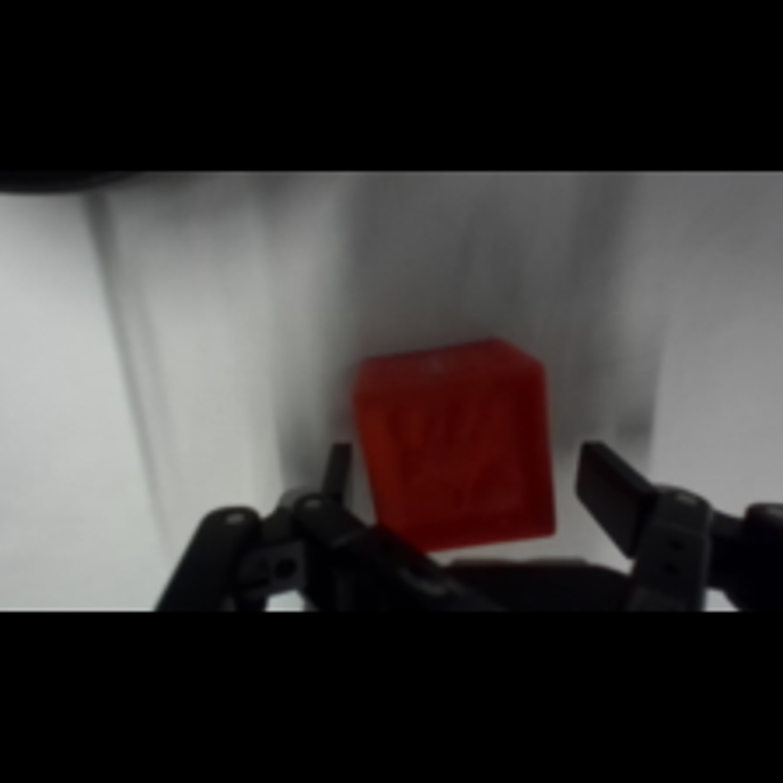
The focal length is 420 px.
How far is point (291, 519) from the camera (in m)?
0.106
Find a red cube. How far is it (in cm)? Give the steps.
Position in the image: (456, 442)
Edge pixels: (444, 352), (471, 546)
Apparent size = √((471 − 444)² + (546 − 352)²) = 196 px
Real size ≈ 6.7 cm
Distance = focal length × real size ÷ apparent size = 420 × 6.7 ÷ 196 = 14.4 cm
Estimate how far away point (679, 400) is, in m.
0.169
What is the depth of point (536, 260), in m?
0.157
